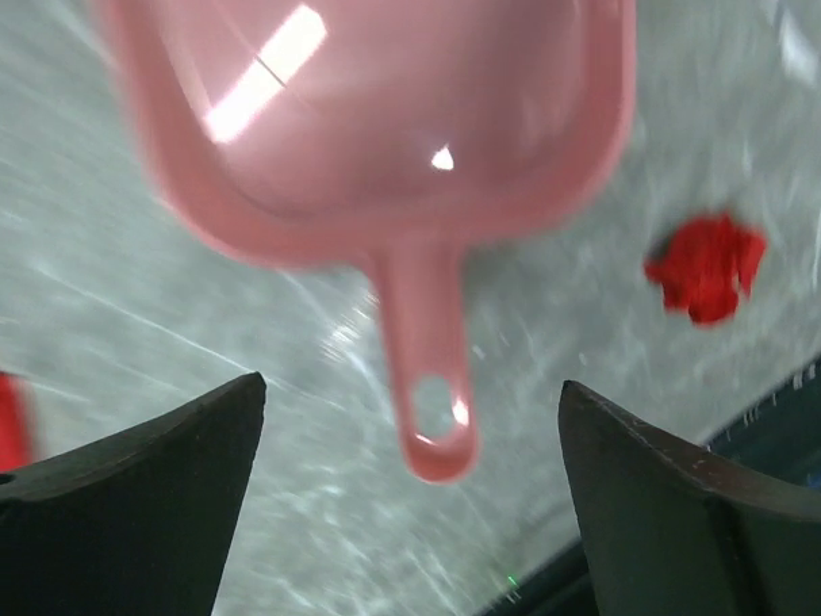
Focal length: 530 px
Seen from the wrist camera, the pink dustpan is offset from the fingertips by 1.1 centimetres left.
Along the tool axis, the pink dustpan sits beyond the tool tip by 7.7 centimetres.
